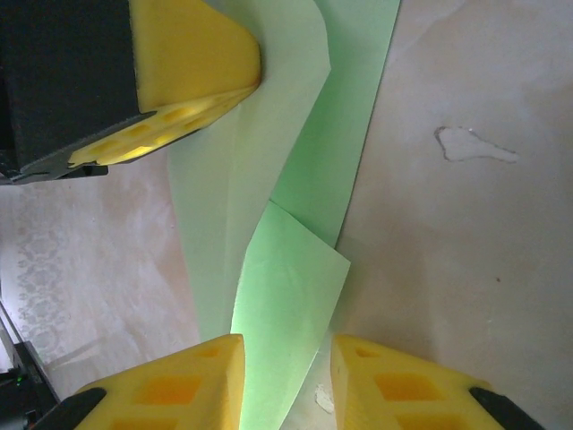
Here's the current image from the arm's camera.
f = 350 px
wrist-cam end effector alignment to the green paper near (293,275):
Right 1 millimeter, up 10 millimeters
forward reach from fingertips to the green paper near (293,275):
20 millimeters
